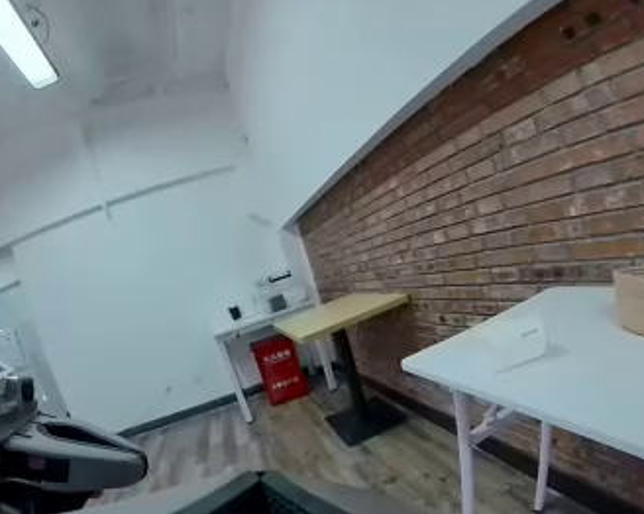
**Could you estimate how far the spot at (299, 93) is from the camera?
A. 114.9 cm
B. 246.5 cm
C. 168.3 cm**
C

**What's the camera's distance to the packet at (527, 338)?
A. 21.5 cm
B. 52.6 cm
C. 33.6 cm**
B

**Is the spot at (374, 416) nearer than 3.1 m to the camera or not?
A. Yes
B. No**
A

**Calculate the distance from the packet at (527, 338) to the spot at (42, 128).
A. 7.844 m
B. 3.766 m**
B

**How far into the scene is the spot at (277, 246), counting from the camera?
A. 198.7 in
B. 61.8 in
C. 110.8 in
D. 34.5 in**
C

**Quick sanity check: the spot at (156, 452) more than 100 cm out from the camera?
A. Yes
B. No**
A

